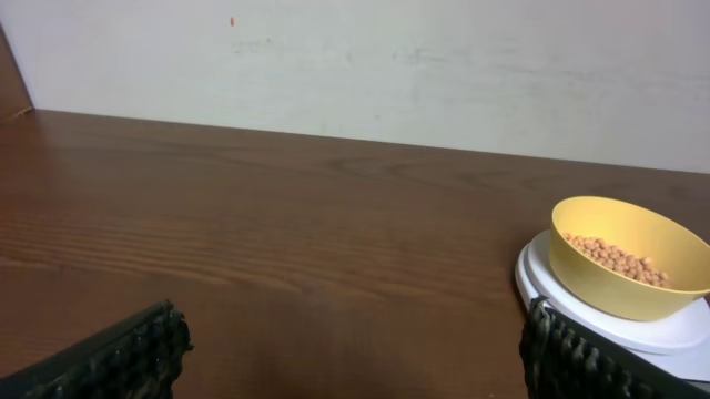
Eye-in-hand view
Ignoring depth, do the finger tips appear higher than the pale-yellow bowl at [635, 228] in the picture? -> No.
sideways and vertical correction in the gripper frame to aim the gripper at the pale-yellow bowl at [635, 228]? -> You'd move 252 millimeters right and 94 millimeters down.
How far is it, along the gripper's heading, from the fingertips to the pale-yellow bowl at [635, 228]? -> 210 millimeters in the pointing direction.
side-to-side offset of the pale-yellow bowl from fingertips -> Roughly 252 millimeters right.
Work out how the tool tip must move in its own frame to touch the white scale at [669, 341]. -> Go 229 millimeters right, 137 millimeters down and 120 millimeters forward.
